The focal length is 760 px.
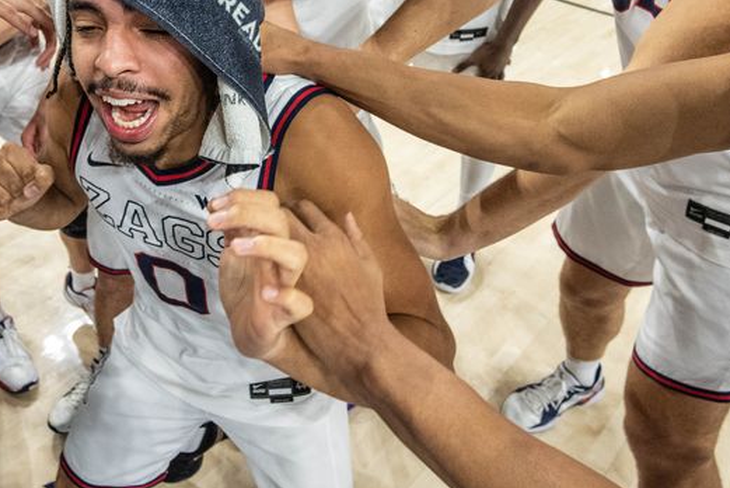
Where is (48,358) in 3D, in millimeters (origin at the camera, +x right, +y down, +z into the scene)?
(-1400, 515, 3246)

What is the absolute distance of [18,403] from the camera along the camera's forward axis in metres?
3.06

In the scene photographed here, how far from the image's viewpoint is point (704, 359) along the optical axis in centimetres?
250

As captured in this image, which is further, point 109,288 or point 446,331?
point 109,288

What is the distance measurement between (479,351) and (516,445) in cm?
251

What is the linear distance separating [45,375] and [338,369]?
2.30 meters

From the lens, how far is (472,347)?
12.1 feet

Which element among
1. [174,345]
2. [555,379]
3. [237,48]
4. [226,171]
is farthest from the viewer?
[555,379]

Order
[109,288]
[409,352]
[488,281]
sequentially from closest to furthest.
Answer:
[409,352] < [109,288] < [488,281]

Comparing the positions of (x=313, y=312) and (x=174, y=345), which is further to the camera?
(x=174, y=345)

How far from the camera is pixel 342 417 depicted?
2.27 m

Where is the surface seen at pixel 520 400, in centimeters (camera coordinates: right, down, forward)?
(57, 60, 336)

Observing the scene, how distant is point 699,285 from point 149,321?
1.57m

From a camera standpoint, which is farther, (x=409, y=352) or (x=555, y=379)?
(x=555, y=379)

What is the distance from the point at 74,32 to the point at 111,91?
0.58ft

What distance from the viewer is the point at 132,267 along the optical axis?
2.18m

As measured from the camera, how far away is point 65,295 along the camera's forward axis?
354cm

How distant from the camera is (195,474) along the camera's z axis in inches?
115

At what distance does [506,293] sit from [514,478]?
2858 millimetres

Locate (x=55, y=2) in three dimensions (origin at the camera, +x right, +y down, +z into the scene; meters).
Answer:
(-0.74, -0.58, 1.67)

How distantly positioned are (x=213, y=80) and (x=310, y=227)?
1.93ft

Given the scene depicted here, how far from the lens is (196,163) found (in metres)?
1.87

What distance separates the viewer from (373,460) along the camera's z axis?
310 cm
